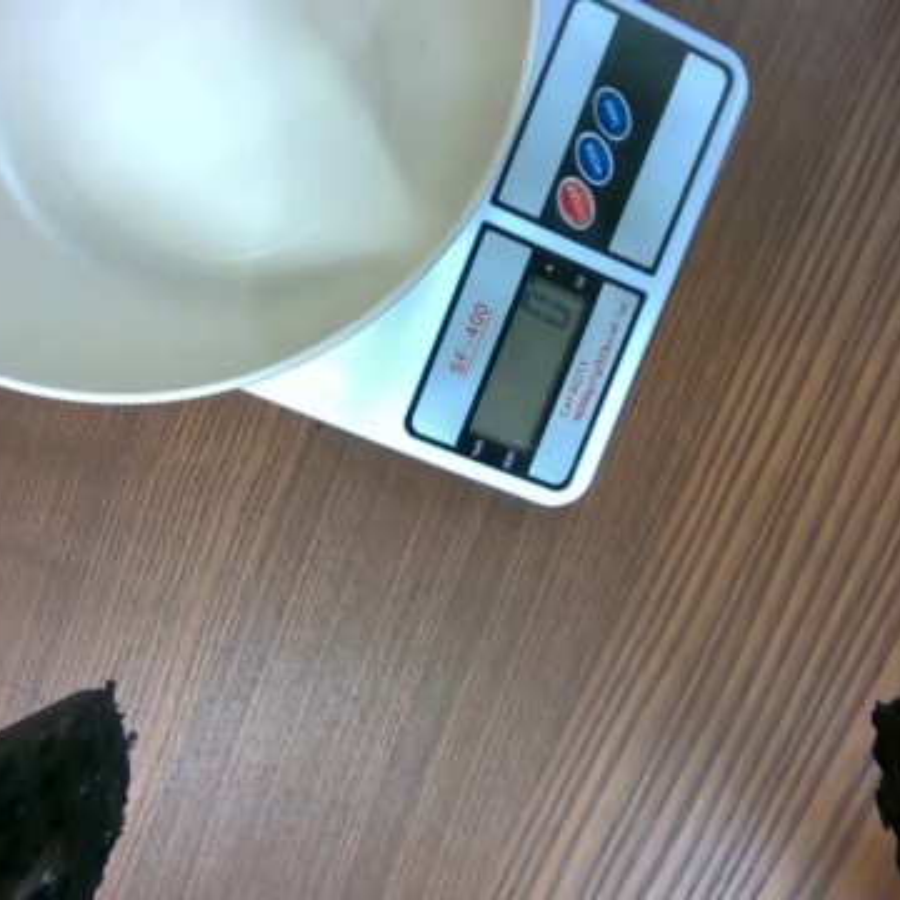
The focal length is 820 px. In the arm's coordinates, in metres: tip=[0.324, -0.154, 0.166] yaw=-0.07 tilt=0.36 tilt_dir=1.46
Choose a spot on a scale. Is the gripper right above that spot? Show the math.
Scale: at (483, 378)
Where the gripper would land: (510, 504)
Offset right in the image: about -0.009 m
Offset up in the image: about 0.042 m
Image right, in the arm's axes = (cos(yaw), sin(yaw)) = (cos(-0.07), sin(-0.07)) = (0.998, -0.070)
Image up, in the arm's axes = (-sin(yaw), cos(yaw)) = (0.070, 0.998)
Move = offset right * image right + offset up * image up = -0.009 * (0.998, -0.070) + 0.042 * (0.070, 0.998) = (-0.006, 0.043) m
Target = tip + move = (0.324, -0.154) + (-0.006, 0.043) = (0.318, -0.111) m
Distance to move = sqrt((-0.006)^2 + 0.043^2) = 0.043 m
Lined up (within 0.02 m)? 0.043 >= 0.02, so no
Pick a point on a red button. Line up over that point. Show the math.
Red button: at (578, 208)
Where the gripper would land: (510, 504)
Offset right in the image: about 0.020 m
Offset up in the image: about 0.094 m
Image right, in the arm's axes = (cos(yaw), sin(yaw)) = (cos(-0.07), sin(-0.07)) = (0.998, -0.070)
Image up, in the arm's axes = (-sin(yaw), cos(yaw)) = (0.070, 0.998)
Move = offset right * image right + offset up * image up = 0.020 * (0.998, -0.070) + 0.094 * (0.070, 0.998) = (0.027, 0.092) m
Target = tip + move = (0.324, -0.154) + (0.027, 0.092) = (0.351, -0.062) m
Distance to move = sqrt(0.027^2 + 0.092^2) = 0.096 m
Already lined up (within 0.02 m)? 0.096 >= 0.02, so no
